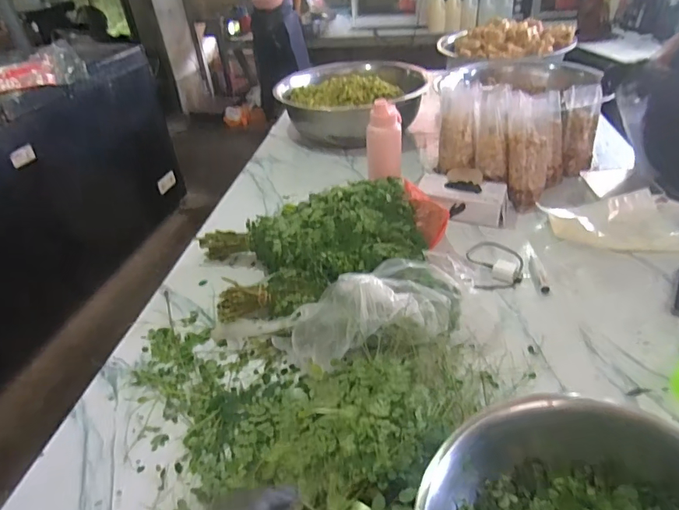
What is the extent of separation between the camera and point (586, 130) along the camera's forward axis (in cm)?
122.4

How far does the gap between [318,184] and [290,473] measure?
35.49 inches

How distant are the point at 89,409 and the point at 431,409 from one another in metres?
0.57

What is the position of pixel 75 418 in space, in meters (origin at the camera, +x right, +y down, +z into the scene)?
(-0.439, 0.272, 0.752)

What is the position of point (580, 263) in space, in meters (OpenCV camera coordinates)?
(0.501, 0.019, 0.940)

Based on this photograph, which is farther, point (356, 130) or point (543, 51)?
point (543, 51)

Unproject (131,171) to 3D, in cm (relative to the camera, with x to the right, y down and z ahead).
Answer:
(-106.7, -43.0, 232.3)

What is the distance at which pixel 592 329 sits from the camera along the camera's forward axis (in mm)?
822

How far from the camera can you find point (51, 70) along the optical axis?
1888mm

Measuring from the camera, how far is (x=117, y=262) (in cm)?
233.2

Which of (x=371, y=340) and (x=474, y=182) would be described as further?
(x=474, y=182)

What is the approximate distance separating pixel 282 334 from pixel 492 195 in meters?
0.61

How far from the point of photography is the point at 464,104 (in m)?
1.19

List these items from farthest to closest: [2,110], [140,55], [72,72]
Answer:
[140,55], [72,72], [2,110]

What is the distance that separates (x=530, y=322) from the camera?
0.84 metres

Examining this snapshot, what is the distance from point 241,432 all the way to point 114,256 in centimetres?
190.7

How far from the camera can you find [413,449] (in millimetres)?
613

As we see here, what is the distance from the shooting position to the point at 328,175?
1.40 meters

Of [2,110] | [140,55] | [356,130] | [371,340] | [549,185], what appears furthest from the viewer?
[140,55]

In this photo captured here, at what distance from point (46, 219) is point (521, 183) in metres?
1.84

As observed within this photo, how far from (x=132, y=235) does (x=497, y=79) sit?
1.92m

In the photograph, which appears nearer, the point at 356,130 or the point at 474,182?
the point at 474,182

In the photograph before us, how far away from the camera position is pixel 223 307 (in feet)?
2.88
